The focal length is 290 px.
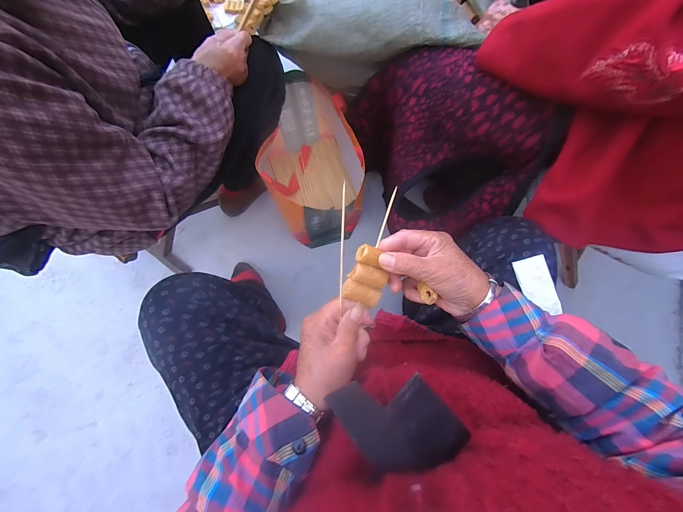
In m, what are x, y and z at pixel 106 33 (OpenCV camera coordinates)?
(-0.280, -0.265, 0.344)

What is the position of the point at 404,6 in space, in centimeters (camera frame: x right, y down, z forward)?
(9.0, -35.2, 40.7)

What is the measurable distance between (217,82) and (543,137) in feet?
1.568

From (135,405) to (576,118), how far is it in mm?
1141

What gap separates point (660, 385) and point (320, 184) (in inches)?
27.97

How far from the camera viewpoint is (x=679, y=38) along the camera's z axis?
0.837 feet

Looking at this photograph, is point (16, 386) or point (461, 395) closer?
point (461, 395)

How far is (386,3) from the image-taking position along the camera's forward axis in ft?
1.336

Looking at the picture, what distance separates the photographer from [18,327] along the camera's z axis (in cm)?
75.9

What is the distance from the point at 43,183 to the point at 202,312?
203 mm

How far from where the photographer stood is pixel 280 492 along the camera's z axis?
0.790 ft

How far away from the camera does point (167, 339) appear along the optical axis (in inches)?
13.86

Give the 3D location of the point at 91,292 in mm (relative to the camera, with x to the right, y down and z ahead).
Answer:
(-716, 104, 826)

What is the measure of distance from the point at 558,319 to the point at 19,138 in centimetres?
50.4

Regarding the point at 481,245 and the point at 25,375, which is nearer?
the point at 481,245

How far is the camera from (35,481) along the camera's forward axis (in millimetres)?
696

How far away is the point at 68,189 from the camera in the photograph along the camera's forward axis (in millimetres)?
296

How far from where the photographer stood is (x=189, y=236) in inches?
32.50

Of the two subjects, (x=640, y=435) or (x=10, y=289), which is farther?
(x=10, y=289)

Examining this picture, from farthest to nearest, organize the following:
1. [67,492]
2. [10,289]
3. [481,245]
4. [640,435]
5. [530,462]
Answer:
[10,289] > [67,492] > [481,245] > [640,435] > [530,462]

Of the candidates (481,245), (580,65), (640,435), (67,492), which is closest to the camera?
(640,435)

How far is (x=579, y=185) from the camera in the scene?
1.234 ft

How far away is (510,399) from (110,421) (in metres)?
0.973
